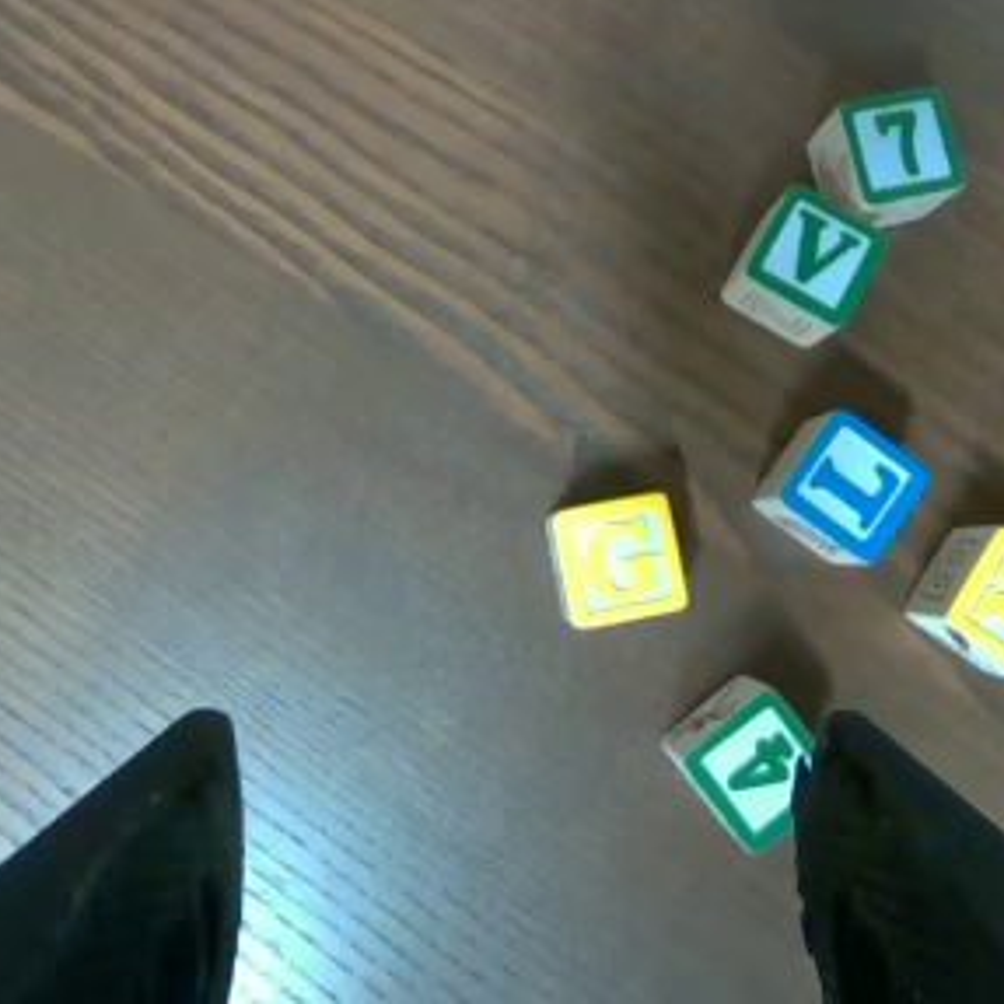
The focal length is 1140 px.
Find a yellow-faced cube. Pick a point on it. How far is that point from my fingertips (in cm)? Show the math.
Where the fingertips would meet: pixel (501, 778), depth ~ 9.5 cm
Yellow-faced cube: pixel (617, 561), depth ~ 28.9 cm
Ahead = object depth - fingertip depth = 28.9 - 9.5 = 19.4 cm
Right of the fingertips ~ 2.7 cm
Down from the fingertips ~ 1.3 cm
Straight-line distance = sqrt(ahead**2 + right**2 + down**2) = sqrt(19.4**2 + 2.7**2 + 1.3**2) = 19.6 cm
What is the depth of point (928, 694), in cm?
31.6
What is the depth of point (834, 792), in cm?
8.6
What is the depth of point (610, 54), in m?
0.34
